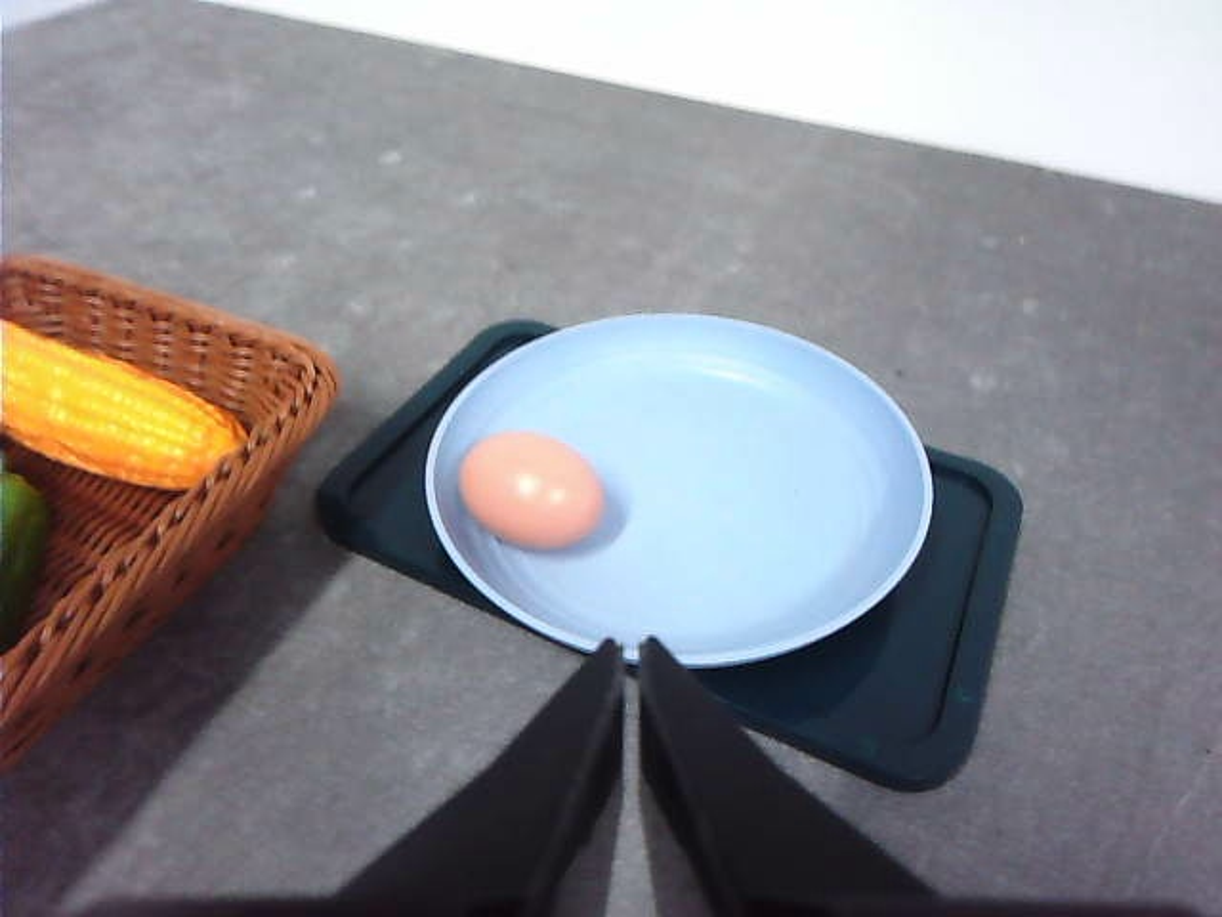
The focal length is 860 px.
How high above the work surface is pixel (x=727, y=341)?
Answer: roughly 28 mm
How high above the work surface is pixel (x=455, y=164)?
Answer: roughly 0 mm
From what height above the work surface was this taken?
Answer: roughly 271 mm
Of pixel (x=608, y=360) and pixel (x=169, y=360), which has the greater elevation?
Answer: pixel (x=169, y=360)
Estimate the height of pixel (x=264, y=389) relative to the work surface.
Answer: roughly 46 mm
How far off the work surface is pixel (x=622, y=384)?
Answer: roughly 16 mm
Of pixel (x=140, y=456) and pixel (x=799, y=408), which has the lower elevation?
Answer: pixel (x=799, y=408)
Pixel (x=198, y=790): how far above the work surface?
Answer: roughly 0 mm
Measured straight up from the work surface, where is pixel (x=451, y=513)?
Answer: roughly 27 mm
